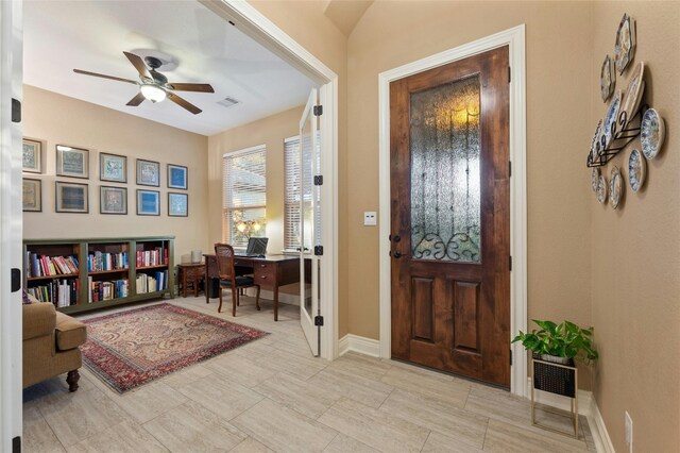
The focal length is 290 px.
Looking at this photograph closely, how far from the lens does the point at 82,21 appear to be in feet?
8.35

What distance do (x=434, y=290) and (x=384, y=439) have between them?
3.58 ft

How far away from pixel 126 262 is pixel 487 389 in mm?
4798

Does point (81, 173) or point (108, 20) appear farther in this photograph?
point (81, 173)

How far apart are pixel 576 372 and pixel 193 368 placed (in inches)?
104

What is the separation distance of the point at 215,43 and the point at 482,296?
3299 millimetres

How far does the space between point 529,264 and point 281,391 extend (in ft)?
6.22

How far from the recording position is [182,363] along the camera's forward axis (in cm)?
246

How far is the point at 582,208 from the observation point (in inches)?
69.5

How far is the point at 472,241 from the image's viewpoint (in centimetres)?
214

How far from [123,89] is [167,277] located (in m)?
2.78

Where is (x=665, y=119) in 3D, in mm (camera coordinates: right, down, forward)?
(1012, -332, 902)

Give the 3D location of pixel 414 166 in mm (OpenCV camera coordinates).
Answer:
(613, -491, 2377)

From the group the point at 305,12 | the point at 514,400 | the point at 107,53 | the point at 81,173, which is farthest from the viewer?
the point at 81,173

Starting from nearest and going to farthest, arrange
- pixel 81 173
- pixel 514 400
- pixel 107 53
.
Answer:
pixel 514 400 → pixel 107 53 → pixel 81 173

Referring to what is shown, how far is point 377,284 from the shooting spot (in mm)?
2564

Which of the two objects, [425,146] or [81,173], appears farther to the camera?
[81,173]

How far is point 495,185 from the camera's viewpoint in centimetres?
203

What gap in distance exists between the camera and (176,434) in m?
1.62

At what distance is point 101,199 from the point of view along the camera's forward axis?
4.28 m

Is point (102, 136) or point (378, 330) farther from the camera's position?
point (102, 136)

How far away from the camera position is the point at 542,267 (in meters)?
1.88

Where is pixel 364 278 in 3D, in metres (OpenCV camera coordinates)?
(0.23, 0.47, 2.63)
